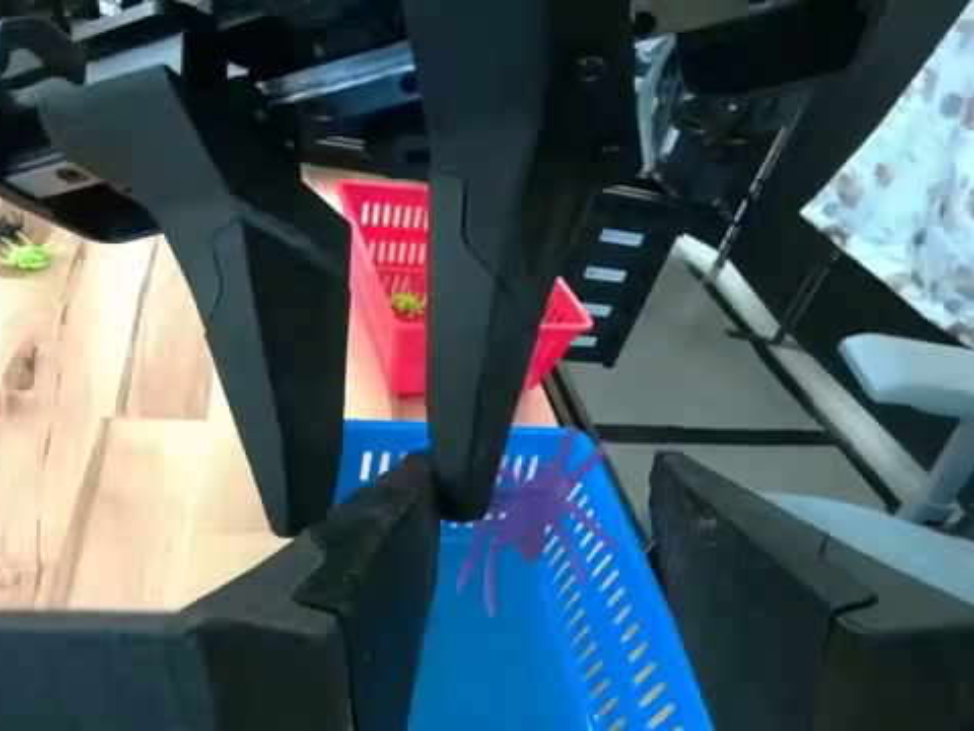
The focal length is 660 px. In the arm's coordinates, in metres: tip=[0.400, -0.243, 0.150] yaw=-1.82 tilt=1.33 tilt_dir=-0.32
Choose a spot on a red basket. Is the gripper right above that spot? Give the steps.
Red basket: pixel (408, 356)
Going straight down, the gripper lands: below the picture
Gap right in the picture ≈ -0.025 m
Gap up in the picture ≈ 0.198 m
Picture right, in the arm's axes = (cos(yaw), sin(yaw)) = (cos(-1.82), sin(-1.82)) = (-0.247, -0.969)
Picture up, in the arm's axes = (-sin(yaw), cos(yaw)) = (0.969, -0.247)
Move = gap right × picture right + gap up × picture up = -0.025 × (-0.247, -0.969) + 0.198 × (0.969, -0.247) = (0.198, -0.025) m
Target = tip + move = (0.400, -0.243) + (0.198, -0.025) = (0.598, -0.268) m
Length of the move = √(0.198² + (-0.025)²) = 0.200 m
Lined up (within 0.02 m)? 0.200 ≥ 0.02, so no
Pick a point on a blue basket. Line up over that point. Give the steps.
Blue basket: pixel (548, 608)
Going straight down, the gripper lands: below the picture
Gap right in the picture ≈ 0.054 m
Gap up in the picture ≈ 0.091 m
Picture right, in the arm's axes = (cos(yaw), sin(yaw)) = (cos(-1.82), sin(-1.82)) = (-0.247, -0.969)
Picture up, in the arm's axes = (-sin(yaw), cos(yaw)) = (0.969, -0.247)
Move = gap right × picture right + gap up × picture up = 0.054 × (-0.247, -0.969) + 0.091 × (0.969, -0.247) = (0.075, -0.075) m
Target = tip + move = (0.400, -0.243) + (0.075, -0.075) = (0.475, -0.318) m
Length of the move = √(0.075² + (-0.075)²) = 0.106 m
Lined up before the move (within 0.02 m)? 0.106 ≥ 0.02, so no
